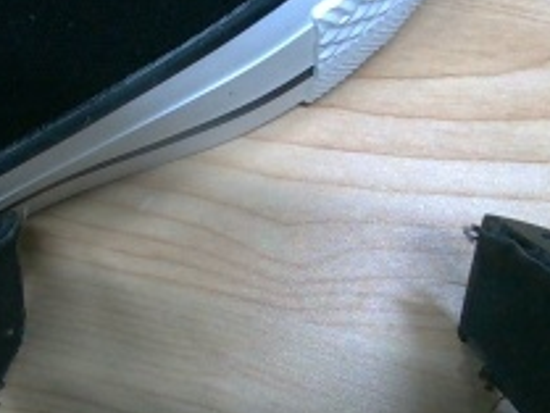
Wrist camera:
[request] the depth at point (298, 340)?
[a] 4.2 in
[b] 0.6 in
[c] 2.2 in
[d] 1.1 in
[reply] a
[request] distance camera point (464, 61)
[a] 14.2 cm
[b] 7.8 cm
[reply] a
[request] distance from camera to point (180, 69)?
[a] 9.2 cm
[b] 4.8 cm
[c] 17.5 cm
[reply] a
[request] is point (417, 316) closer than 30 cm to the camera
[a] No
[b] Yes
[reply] b
